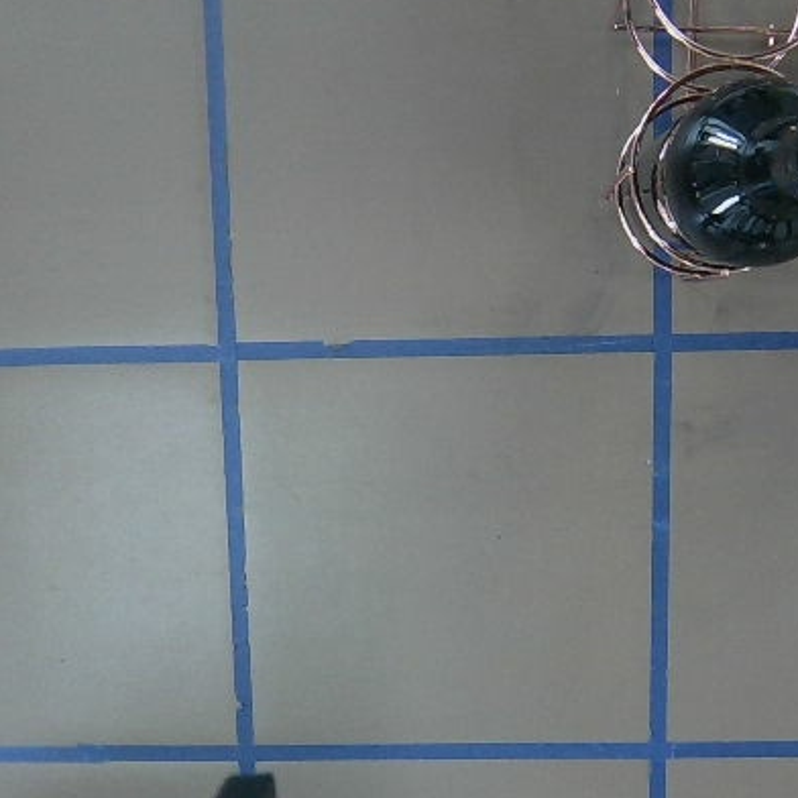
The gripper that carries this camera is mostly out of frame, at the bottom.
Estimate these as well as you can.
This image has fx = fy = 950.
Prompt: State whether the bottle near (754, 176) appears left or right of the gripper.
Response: right

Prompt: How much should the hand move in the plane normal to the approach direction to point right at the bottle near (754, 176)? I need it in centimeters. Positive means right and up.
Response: (8.2, 13.2)

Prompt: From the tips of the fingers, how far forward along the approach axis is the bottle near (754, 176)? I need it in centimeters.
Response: 19.2

